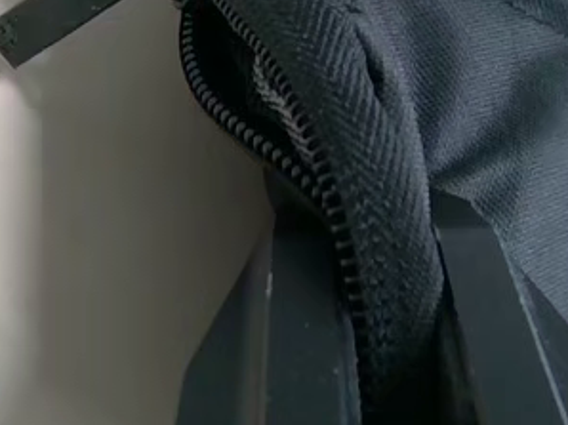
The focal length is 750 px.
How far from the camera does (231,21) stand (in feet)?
0.293

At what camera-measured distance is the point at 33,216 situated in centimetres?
10.7

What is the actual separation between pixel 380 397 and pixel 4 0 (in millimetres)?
89

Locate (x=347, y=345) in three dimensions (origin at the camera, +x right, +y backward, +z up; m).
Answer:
(0.005, -0.064, -0.011)

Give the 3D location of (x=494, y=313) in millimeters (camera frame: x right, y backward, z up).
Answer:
(18, -67, -9)

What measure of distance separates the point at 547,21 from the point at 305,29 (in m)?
0.077

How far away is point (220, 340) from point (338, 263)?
0.013 metres

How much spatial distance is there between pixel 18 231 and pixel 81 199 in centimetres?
1.1

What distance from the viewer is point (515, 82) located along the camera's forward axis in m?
0.122

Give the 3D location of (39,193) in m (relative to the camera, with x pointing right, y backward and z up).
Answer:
(-0.035, -0.109, 0.003)

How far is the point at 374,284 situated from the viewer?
6.8cm

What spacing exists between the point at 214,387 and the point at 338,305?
13 mm

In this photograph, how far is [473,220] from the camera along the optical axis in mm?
79

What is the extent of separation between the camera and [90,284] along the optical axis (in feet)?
0.353

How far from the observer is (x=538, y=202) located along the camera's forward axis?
0.114m

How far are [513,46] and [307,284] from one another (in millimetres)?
78

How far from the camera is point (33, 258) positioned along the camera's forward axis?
0.344ft

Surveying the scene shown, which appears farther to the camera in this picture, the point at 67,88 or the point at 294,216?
the point at 67,88

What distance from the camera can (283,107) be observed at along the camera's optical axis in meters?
0.077
